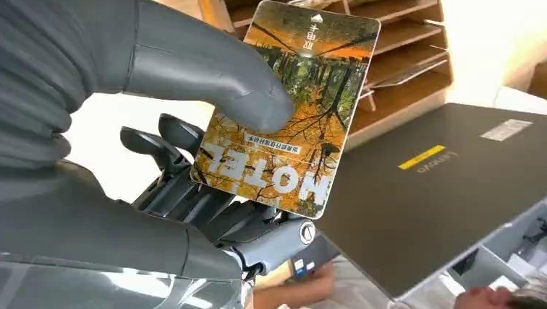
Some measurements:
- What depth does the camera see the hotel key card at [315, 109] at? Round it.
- Somewhere near 0.12 meters.
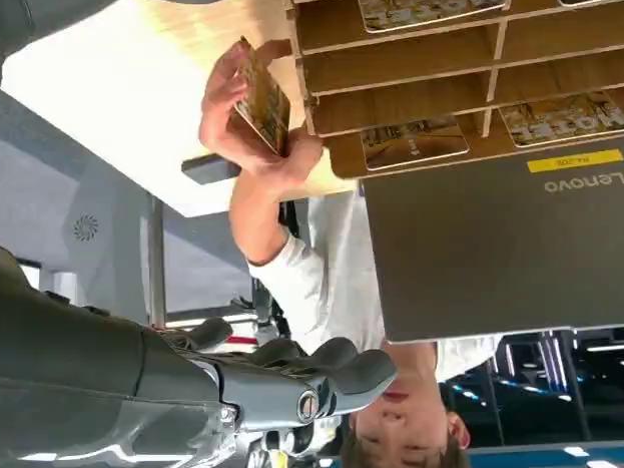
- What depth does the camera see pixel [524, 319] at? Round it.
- Somewhere near 0.33 meters.
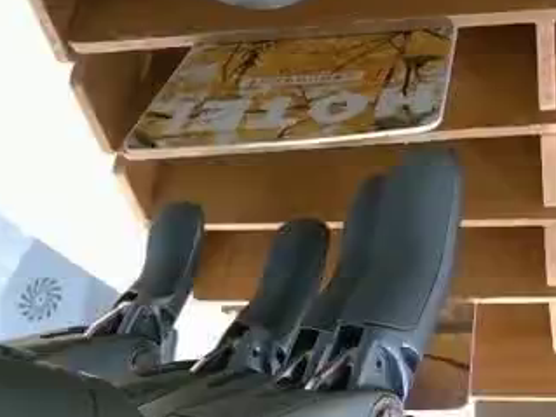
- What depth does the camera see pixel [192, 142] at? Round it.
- Somewhere near 0.13 meters.
